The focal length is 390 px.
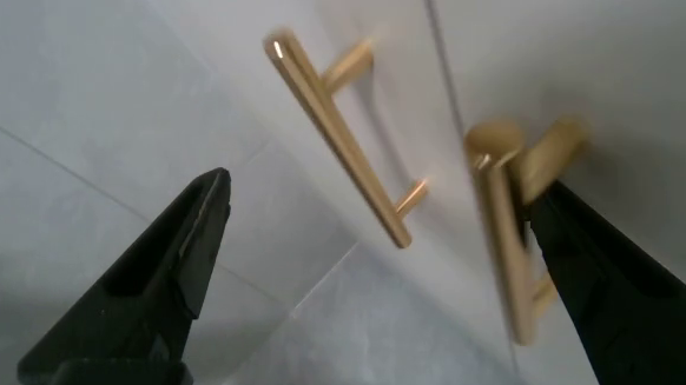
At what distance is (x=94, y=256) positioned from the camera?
0.51 meters

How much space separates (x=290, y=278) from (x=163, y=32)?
0.51m

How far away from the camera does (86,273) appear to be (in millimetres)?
518

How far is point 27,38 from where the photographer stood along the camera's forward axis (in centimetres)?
36.7

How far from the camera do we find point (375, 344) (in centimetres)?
78.0

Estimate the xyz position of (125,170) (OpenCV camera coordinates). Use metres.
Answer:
(-0.266, -0.028, 0.476)

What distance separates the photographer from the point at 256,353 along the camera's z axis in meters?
0.86

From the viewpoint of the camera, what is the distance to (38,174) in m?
0.43

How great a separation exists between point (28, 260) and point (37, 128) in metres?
0.17

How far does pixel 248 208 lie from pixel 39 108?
11.72 inches

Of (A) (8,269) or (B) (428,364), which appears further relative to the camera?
(B) (428,364)

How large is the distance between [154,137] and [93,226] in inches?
5.52

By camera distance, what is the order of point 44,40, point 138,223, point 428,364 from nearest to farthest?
point 44,40 → point 138,223 → point 428,364

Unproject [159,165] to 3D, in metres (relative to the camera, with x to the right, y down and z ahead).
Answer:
(-0.233, -0.035, 0.495)

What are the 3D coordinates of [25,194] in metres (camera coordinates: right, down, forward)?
(-0.353, 0.003, 0.432)

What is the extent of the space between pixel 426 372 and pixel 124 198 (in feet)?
1.91

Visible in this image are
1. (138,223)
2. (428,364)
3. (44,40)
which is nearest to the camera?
(44,40)

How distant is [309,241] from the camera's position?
74.7cm

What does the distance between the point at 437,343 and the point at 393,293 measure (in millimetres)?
135

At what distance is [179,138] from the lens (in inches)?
19.34

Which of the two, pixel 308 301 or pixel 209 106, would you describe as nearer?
pixel 209 106

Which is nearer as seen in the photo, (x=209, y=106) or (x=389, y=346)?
(x=209, y=106)

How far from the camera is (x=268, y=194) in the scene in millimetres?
620
